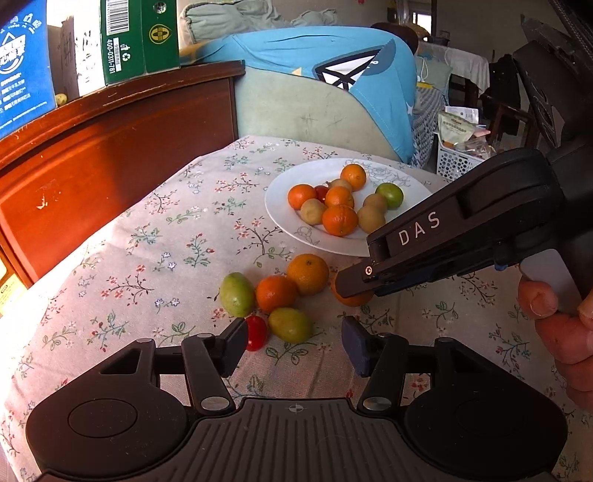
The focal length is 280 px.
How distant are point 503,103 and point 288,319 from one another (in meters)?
2.182

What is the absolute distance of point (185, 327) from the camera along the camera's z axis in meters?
0.197

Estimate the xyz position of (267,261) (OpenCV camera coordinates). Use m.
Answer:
(-0.028, 0.005, 0.252)

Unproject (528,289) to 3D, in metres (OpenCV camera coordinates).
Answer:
(0.118, 0.017, 0.105)

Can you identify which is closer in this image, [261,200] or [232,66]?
[261,200]

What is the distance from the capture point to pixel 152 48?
0.244 meters

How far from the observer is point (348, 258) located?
9.93 inches

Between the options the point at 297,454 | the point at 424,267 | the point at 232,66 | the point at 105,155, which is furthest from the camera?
the point at 232,66

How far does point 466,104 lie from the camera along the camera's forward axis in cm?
204.5

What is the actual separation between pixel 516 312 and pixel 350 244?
0.179m

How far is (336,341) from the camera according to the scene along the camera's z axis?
0.616ft

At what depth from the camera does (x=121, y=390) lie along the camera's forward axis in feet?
0.188

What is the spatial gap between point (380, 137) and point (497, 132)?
1.803 meters

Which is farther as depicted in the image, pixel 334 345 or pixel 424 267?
pixel 334 345

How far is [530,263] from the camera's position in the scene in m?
0.098

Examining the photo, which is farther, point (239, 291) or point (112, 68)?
point (112, 68)

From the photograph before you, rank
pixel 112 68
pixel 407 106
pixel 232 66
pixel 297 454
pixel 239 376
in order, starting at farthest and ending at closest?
pixel 232 66, pixel 407 106, pixel 112 68, pixel 239 376, pixel 297 454

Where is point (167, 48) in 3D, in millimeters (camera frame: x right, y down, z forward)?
(-174, -278, 261)

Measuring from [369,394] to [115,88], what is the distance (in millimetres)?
377

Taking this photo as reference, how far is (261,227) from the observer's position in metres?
0.289

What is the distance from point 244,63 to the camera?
413mm

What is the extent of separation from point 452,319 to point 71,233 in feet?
1.400

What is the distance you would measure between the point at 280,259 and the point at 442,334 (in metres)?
0.156
